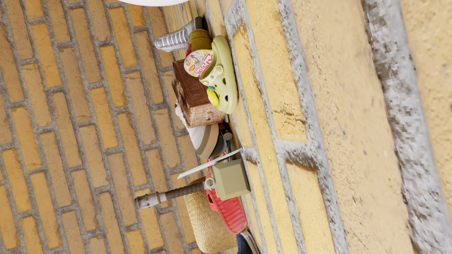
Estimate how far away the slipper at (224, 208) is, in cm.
111.1
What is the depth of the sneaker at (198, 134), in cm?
103.9
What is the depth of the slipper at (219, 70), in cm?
76.8
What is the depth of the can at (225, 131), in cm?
100.5
